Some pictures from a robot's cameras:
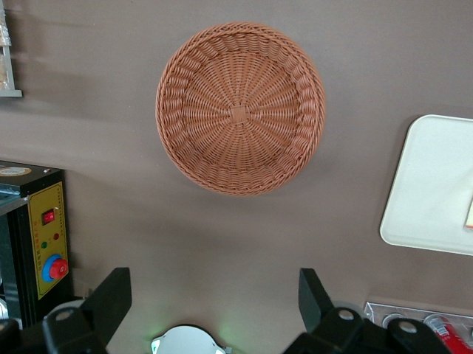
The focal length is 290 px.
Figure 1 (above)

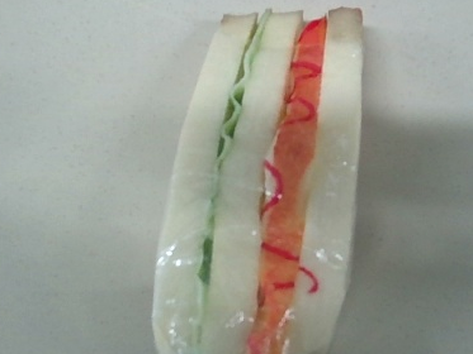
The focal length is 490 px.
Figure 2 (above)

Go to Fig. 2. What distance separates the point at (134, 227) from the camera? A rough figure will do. Along the camera's viewing axis, the point at (134, 227) is 20 cm out.
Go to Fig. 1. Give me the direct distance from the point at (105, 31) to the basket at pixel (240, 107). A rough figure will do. The distance separating the point at (105, 31) and the basket at pixel (240, 107) is roughly 28 cm.
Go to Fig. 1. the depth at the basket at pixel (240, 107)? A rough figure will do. The basket at pixel (240, 107) has a depth from the camera of 53 cm.
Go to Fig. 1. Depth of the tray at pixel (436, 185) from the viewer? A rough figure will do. The tray at pixel (436, 185) is at a depth of 55 cm.
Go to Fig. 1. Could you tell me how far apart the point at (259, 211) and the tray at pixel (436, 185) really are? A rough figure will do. A straight line from the point at (259, 211) to the tray at pixel (436, 185) would be 35 cm long.
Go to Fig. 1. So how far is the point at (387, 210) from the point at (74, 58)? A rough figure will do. The distance separating the point at (387, 210) and the point at (74, 58) is roughly 68 cm.
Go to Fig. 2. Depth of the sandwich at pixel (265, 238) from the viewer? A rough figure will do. The sandwich at pixel (265, 238) sits 12 cm from the camera.
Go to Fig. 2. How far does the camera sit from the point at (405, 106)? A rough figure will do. The point at (405, 106) lies at roughly 17 cm from the camera.
